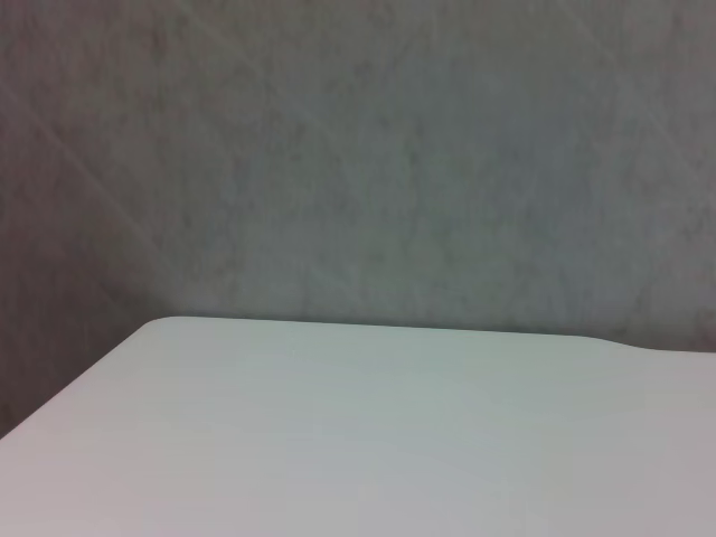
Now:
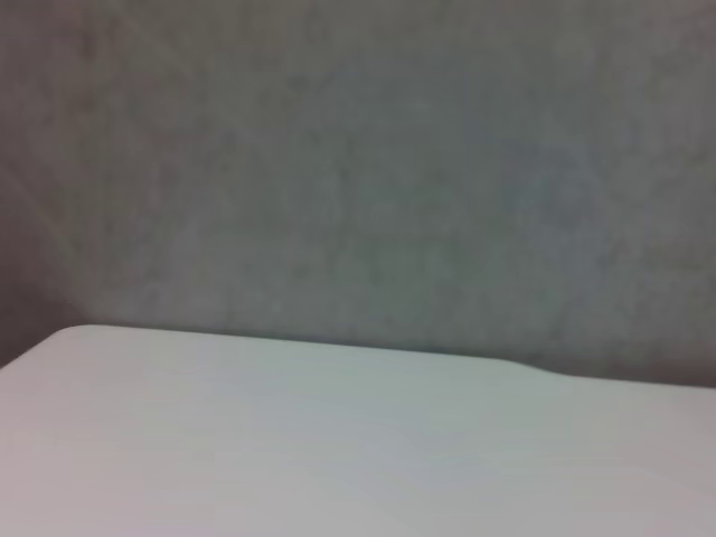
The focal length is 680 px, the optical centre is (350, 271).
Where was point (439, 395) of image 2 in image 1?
[522, 373]
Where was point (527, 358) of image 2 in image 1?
[610, 332]
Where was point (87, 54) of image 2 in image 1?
[158, 53]
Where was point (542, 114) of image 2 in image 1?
[617, 81]
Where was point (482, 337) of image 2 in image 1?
[562, 312]
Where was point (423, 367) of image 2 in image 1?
[503, 345]
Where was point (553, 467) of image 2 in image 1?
[648, 441]
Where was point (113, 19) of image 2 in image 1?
[181, 17]
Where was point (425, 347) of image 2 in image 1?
[503, 325]
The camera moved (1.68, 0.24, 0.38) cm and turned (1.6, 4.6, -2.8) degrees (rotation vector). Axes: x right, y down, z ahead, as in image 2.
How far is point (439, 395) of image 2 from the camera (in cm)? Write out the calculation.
Match in image 1: (522, 373)
Lens distortion: small
Corrected for the turn = (522, 373) rotated by (-1.6, -4.6, 2.8) degrees = (460, 398)
Disparity in x = 460 - 439 = 21 px
Pixels from centre = 460 - 350 = 110 px
Depth = (focal length × move right - pixels from centre × move ahead) / disparity = (680 × 1.68 - 110 × 0.38) / 21 = (1142.4 - 41.8) / 21 = 1100.6 / 21 = 52.4 cm
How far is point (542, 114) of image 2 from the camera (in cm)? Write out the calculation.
Match in image 1: (617, 81)
Lens distortion: small
Corrected for the turn = (617, 81) rotated by (-1.6, -4.6, 2.8) degrees = (562, 118)
Disparity in x = 562 - 542 = 20 px
Pixels from centre = 562 - 350 = 212 px
Depth = (focal length × move right - pixels from centre × move ahead) / disparity = (680 × 1.68 - 212 × 0.38) / 20 = (1142.4 - 80.56) / 20 = 1061.84 / 20 = 53.1 cm
